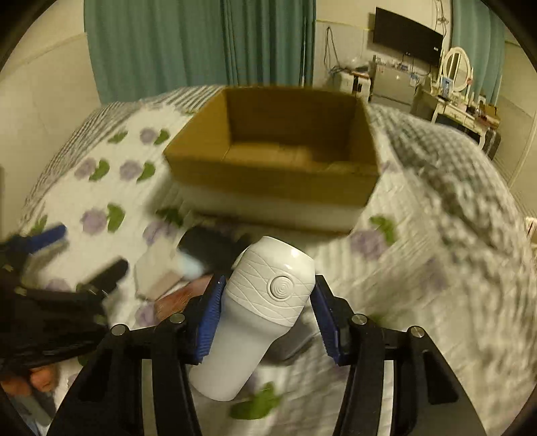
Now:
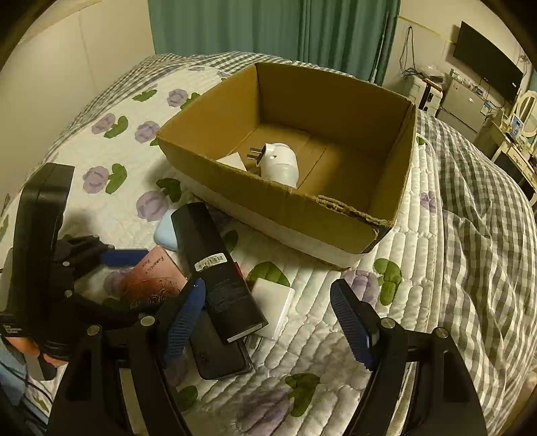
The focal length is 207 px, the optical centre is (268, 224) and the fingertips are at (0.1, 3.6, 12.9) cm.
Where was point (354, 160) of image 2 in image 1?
[321, 153]
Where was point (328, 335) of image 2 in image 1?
[363, 283]
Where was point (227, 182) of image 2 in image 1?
[237, 175]
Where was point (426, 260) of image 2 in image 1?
[405, 206]
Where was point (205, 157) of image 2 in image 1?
[213, 159]
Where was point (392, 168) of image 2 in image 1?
[358, 145]
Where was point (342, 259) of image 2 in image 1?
[348, 218]
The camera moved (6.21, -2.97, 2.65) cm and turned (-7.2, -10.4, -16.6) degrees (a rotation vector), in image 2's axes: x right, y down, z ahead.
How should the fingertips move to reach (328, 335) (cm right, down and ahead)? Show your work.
Match in image 1: (363, 283)
Lens distortion: noticeable, but triangulation still works here
Corrected for the turn = (363, 283) rotated by (7.2, 10.4, 16.6) degrees = (389, 292)
Parallax in x = 389 − 328 = 61 px
Pixels from centre = 389 − 268 = 121 px
Depth = (focal length × move right − pixels from centre × move ahead) ÷ parallax = (207 × 6.21 − 121 × 2.65) ÷ 61 = (1285.47 − 320.65) ÷ 61 = 964.82 ÷ 61 = 15.8 cm
Right of the camera ≈ 5.3 cm
Down from the camera ≈ 9.7 cm
Offset = (right, down, depth) − fingertips = (5.3, 9.7, 15.8) − (0.1, 3.6, 12.9) = (5.2, 6.1, 2.9) cm
Between the fingers? no
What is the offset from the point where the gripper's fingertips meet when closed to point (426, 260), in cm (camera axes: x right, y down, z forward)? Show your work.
Match in image 1: (405, 206)
Lens distortion: noticeable, but triangulation still works here
Corrected for the turn = (405, 206) rotated by (7.2, 10.4, 16.6) degrees = (471, 228)
Parallax in x = 471 − 426 = 45 px
Pixels from centre = 471 − 268 = 203 px
Depth = (focal length × move right − pixels from centre × move ahead) ÷ parallax = (207 × 6.21 − 203 × 2.65) ÷ 45 = (1285.47 − 537.95) ÷ 45 = 747.52 ÷ 45 = 16.6 cm
Right of the camera ≈ 16.3 cm
Down from the camera ≈ 3.7 cm
Offset = (right, down, depth) − fingertips = (16.3, 3.7, 16.6) − (0.1, 3.6, 12.9) = (16.2, 0.1, 3.7) cm
Between the fingers? no
